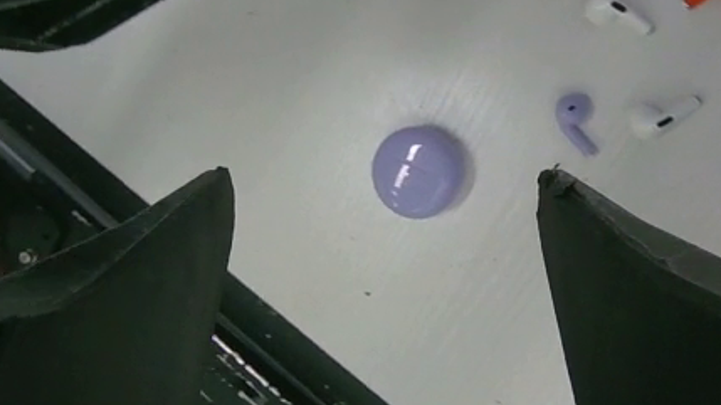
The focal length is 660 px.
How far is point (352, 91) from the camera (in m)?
0.378
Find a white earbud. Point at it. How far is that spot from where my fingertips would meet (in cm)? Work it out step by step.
Where the fingertips would meet: at (385, 182), depth: about 14.9 cm
White earbud: at (649, 121), depth: about 30.8 cm
Forward = object depth - fingertip depth = 30.8 - 14.9 = 15.9 cm
Right of the fingertips: about 12.3 cm
Down from the fingertips: about -1.0 cm
Total distance = sqrt(forward^2 + right^2 + down^2) = sqrt(15.9^2 + 12.3^2 + (-1.0)^2) = 20.1 cm
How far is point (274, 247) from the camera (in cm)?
40.2
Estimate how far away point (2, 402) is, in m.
0.060
